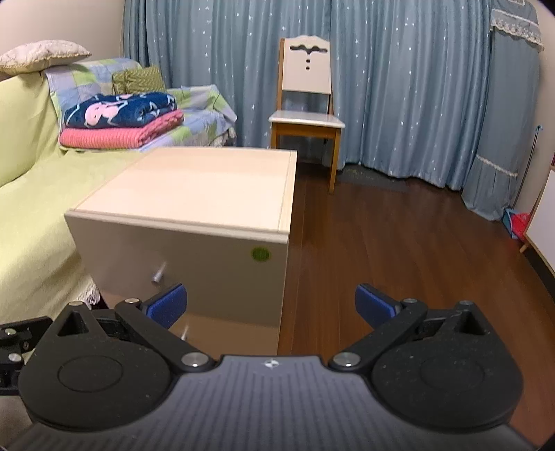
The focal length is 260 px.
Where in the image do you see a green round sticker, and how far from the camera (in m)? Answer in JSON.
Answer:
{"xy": [261, 255], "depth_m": 0.331}

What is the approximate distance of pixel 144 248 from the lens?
1.161ft

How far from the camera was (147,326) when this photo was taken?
6.9cm

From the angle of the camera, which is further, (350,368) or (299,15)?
(299,15)

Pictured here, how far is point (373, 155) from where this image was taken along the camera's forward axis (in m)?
1.71

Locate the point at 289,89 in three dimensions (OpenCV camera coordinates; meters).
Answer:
(0.107, -0.824, 1.499)

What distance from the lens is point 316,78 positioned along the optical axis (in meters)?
1.44

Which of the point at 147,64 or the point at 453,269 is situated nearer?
the point at 453,269

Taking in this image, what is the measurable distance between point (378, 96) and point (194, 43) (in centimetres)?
128.4

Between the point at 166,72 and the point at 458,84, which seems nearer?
the point at 458,84

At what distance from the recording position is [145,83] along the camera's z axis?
1184 millimetres

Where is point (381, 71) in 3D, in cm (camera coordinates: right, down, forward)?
(70.8, -97.0, 138.8)

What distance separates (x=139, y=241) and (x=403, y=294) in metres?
0.86

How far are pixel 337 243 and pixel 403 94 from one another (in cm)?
113.2

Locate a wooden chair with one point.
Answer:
(305, 115)

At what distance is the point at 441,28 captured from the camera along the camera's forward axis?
1105 mm

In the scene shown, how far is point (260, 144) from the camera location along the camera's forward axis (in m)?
1.74

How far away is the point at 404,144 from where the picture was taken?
1567 millimetres

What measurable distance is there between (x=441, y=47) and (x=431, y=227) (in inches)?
49.05
